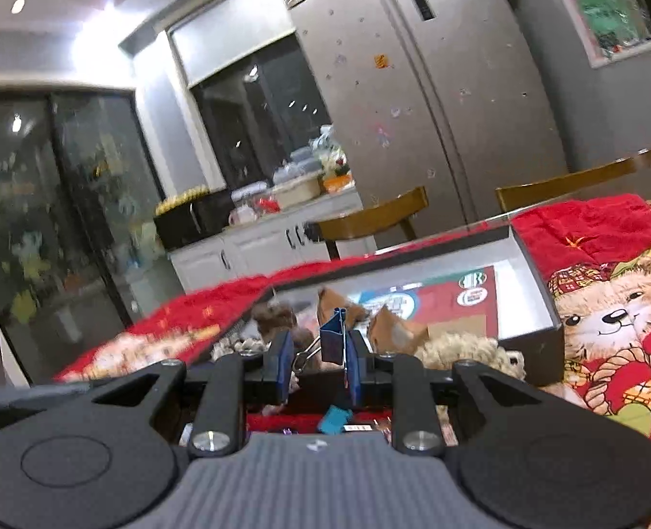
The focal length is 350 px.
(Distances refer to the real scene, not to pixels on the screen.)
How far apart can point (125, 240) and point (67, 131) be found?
858mm

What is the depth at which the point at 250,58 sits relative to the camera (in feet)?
7.195

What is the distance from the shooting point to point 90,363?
564 mm

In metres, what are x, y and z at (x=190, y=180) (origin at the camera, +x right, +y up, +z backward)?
(-1.004, 0.618, -2.496)

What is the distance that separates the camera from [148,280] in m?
2.280

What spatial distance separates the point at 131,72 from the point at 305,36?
183.1cm

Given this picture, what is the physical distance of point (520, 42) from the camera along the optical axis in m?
1.124

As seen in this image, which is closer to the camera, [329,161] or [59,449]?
[59,449]

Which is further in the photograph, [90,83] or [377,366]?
[90,83]

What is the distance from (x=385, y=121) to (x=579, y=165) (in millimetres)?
876

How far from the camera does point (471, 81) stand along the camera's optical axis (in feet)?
4.054

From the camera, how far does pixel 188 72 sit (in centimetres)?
227.7

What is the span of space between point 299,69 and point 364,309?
7.308ft

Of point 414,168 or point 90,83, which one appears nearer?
point 414,168

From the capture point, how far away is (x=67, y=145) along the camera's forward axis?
172.8 cm

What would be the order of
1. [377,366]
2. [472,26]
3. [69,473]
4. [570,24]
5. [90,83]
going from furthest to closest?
[90,83]
[472,26]
[570,24]
[377,366]
[69,473]

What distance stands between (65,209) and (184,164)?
1.013 m

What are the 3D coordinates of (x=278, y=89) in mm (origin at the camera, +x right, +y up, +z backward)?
(-316, 1189, -2235)

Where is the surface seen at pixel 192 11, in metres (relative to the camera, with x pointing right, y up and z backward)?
(-0.994, 1.891, -2.071)

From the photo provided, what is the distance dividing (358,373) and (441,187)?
1.432 metres

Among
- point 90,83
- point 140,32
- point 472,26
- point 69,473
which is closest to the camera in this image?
point 69,473

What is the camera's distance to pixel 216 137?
246.6cm

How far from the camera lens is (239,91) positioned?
2310 mm
